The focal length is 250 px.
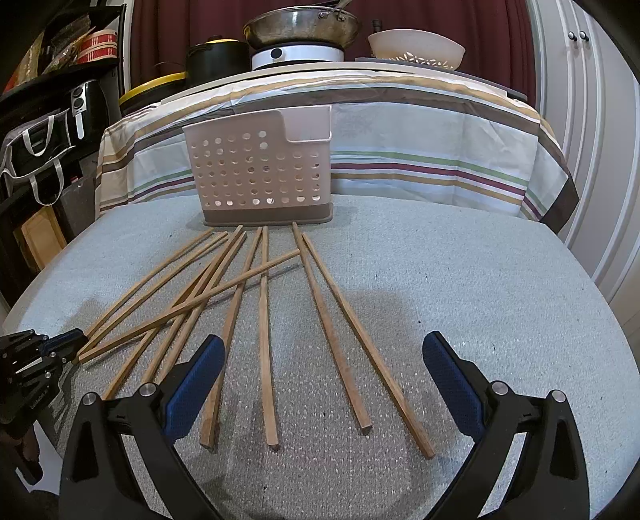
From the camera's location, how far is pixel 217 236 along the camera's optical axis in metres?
0.277

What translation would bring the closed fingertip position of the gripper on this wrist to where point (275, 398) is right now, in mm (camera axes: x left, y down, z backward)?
(30, 42, -4)

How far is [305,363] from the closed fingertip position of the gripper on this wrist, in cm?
3.7

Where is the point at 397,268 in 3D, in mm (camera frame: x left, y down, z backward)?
(-72, -1, -227)

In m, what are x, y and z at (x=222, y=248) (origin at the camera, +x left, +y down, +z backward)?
(0.116, -0.025, -0.266)

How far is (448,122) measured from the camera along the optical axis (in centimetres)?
33.7

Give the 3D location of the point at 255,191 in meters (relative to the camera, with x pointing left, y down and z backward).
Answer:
(0.083, -0.097, -0.284)

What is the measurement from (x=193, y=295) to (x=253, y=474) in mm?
156

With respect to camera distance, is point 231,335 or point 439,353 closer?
point 439,353

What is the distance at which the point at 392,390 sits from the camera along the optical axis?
13.1 cm

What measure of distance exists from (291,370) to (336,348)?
0.034 meters

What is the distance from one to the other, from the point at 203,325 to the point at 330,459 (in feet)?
0.452

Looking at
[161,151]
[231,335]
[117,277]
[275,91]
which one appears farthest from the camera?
[161,151]

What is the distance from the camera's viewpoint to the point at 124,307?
0.193 meters

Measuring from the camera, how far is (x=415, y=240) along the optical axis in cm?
26.5

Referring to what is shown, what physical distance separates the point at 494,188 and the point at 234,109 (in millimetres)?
530

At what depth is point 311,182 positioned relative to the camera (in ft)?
0.901

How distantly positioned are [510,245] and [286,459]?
340mm

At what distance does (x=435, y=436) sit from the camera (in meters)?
0.107

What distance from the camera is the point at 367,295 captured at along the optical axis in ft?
0.661

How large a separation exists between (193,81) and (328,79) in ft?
1.579

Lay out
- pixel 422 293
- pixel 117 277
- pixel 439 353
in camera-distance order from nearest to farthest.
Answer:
pixel 439 353 < pixel 422 293 < pixel 117 277

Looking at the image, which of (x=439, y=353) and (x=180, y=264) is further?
(x=180, y=264)

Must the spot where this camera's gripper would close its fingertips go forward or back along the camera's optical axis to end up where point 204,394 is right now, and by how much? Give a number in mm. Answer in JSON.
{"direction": "back", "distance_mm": 46}

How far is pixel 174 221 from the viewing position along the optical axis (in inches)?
13.17

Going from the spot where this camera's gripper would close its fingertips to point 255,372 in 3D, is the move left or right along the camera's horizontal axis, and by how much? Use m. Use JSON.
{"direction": "left", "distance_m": 0.045}

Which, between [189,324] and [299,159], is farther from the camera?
[299,159]
